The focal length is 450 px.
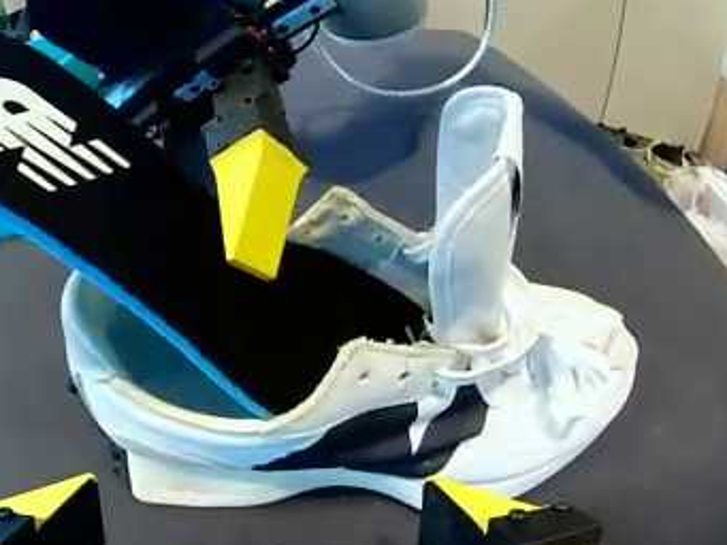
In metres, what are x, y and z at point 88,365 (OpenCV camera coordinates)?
(-0.100, 0.033, 0.141)

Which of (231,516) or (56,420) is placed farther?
(56,420)

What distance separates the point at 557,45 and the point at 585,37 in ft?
0.592

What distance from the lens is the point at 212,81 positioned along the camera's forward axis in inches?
6.15

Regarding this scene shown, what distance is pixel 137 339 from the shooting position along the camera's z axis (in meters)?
0.154

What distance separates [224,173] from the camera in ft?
0.422

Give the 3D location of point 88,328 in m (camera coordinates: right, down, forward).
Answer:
(-0.097, 0.019, 0.137)

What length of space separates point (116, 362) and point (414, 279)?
12.5cm

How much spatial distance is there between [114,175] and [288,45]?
10.0cm

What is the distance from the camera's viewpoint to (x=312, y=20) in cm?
15.7

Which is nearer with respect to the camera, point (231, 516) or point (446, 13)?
point (231, 516)

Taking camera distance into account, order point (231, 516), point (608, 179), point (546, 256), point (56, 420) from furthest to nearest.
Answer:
point (608, 179)
point (546, 256)
point (56, 420)
point (231, 516)

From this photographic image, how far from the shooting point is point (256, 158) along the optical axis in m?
0.127

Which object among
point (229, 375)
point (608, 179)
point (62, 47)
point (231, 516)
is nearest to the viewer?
point (229, 375)

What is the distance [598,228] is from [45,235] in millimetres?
423

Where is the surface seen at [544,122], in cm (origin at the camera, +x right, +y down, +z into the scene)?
(25.2, -20.2, 55.4)

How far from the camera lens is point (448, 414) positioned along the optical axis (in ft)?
0.564

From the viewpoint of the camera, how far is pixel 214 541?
180mm

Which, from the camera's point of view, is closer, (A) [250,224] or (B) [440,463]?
(A) [250,224]

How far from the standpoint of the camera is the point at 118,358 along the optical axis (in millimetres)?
145

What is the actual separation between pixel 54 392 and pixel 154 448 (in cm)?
13.0

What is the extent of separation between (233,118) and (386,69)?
60.4 centimetres

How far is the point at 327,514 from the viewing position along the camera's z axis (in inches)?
7.77
